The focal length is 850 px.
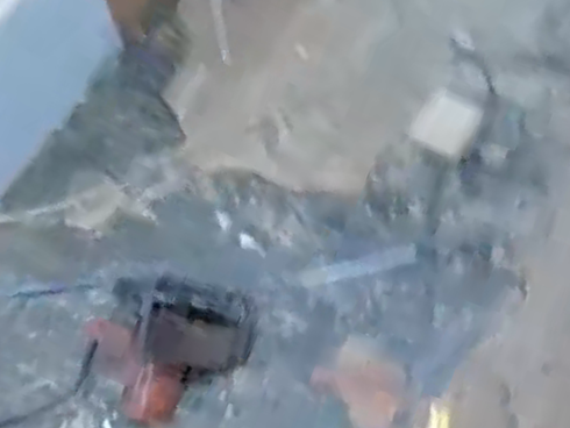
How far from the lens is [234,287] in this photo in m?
1.575

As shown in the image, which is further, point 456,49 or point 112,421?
point 456,49

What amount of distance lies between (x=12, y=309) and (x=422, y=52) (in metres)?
0.950

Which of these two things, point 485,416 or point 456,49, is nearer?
point 485,416

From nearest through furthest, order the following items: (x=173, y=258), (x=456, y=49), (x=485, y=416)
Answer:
(x=485, y=416)
(x=173, y=258)
(x=456, y=49)

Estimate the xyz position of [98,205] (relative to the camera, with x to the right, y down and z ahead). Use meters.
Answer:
(-0.351, -0.015, 1.676)

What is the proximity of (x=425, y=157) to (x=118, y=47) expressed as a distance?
0.687 m

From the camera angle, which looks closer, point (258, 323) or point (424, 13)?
point (258, 323)

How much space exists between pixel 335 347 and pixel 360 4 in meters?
0.737

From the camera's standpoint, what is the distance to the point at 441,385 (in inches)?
57.94

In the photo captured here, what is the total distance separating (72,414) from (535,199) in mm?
941

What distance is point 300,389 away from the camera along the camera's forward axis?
147.0cm

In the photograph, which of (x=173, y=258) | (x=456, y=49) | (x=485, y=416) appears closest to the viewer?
(x=485, y=416)

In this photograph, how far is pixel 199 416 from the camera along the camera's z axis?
1.473 m

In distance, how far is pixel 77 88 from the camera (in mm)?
1825

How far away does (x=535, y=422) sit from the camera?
55.42 inches

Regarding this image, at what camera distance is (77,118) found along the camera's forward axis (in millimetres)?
1796

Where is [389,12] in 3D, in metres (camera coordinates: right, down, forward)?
(0.219, -0.421, 1.785)

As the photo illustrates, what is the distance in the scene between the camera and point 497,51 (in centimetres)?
178.3

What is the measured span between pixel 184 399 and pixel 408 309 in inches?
17.05

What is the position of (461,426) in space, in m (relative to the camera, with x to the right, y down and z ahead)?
(0.308, 0.373, 1.452)

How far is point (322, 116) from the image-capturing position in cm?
174.8

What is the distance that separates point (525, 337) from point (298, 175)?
21.73 inches
